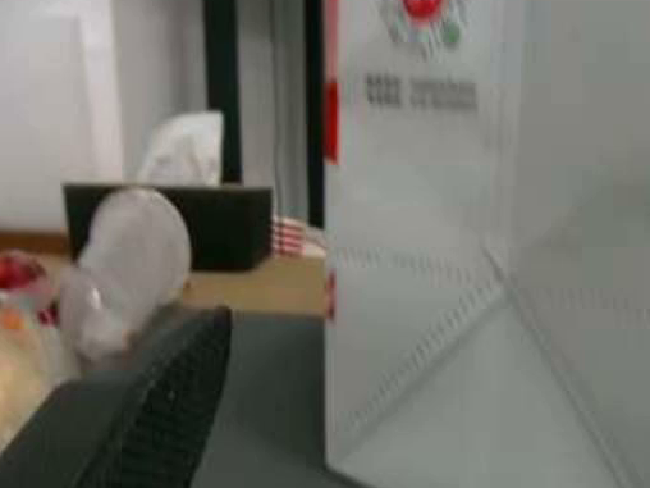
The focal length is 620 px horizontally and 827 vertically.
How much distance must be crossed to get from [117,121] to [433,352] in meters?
0.716

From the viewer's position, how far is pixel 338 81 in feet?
1.025

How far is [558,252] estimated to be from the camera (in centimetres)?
24.9

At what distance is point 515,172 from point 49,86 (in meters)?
0.772

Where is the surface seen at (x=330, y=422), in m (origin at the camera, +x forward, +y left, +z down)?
(0.340, -0.004, 0.073)

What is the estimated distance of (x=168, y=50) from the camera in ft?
3.347

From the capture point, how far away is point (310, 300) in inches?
26.10

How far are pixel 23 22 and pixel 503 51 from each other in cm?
79.4

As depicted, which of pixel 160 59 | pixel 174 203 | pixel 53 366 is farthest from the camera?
pixel 160 59

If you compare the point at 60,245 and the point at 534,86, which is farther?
the point at 60,245

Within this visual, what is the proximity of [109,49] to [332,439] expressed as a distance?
0.681 m

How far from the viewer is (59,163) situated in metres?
0.907

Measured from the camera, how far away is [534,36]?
0.251m

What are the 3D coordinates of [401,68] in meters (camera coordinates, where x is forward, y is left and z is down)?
(0.292, -0.036, -0.061)

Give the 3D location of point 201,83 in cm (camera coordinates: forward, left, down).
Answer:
(111.2, 20.0, -19.9)

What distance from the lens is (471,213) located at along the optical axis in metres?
0.275

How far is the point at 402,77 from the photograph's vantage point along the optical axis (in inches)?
11.50

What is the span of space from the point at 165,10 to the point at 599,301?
0.887 m

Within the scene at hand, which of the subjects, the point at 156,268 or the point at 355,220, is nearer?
the point at 355,220

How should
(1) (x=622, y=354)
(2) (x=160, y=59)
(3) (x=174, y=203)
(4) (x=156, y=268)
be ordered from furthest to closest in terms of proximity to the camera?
(2) (x=160, y=59), (3) (x=174, y=203), (4) (x=156, y=268), (1) (x=622, y=354)

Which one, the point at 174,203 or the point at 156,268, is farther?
the point at 174,203

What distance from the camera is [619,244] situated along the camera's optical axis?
23.0 cm

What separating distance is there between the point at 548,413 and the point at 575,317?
0.115 feet
